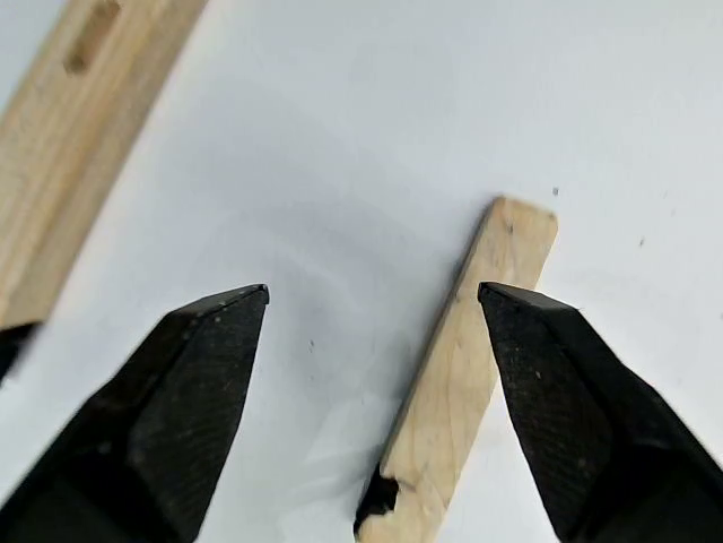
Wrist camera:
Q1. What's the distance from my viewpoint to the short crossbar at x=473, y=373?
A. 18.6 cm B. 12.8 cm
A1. B.

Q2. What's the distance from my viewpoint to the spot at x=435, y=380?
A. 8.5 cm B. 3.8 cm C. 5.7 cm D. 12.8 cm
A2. D.

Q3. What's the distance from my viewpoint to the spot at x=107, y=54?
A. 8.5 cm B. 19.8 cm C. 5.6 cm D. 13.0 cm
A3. D.

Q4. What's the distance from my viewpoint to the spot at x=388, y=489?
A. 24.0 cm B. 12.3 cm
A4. B.

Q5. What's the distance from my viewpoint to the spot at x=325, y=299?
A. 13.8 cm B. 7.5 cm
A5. A.

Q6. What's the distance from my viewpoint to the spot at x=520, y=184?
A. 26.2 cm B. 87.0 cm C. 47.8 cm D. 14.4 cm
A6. D.

